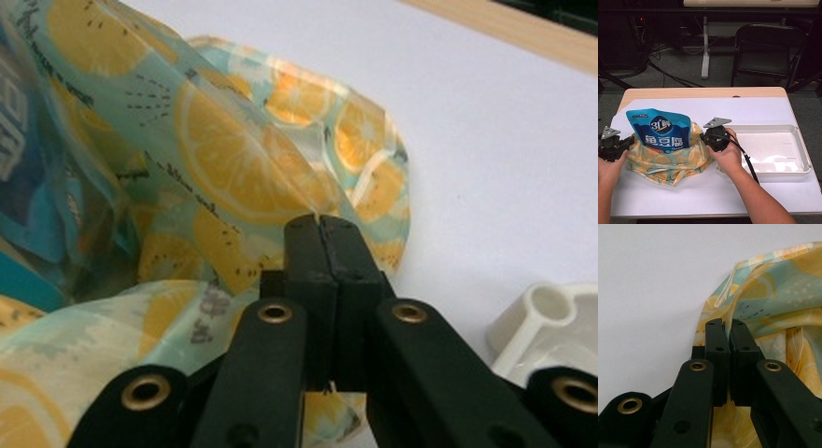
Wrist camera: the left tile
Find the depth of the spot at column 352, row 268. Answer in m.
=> Approximately 0.082 meters.
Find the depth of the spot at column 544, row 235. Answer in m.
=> Approximately 0.206 meters.
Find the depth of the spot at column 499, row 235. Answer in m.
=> Approximately 0.206 meters.
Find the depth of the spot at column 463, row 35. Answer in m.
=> Approximately 0.308 meters.
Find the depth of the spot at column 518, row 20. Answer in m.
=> Approximately 0.348 meters.
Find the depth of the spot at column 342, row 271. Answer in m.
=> Approximately 0.081 meters.
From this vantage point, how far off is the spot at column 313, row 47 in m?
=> Approximately 0.298 meters.
